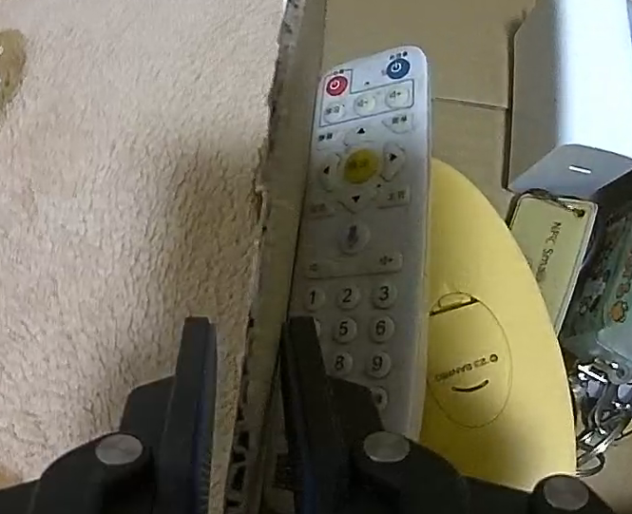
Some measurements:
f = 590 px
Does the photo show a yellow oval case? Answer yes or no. yes
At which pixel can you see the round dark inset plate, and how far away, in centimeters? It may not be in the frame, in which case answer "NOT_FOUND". NOT_FOUND
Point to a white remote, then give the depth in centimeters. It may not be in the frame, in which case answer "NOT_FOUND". (360, 222), 16.0 cm
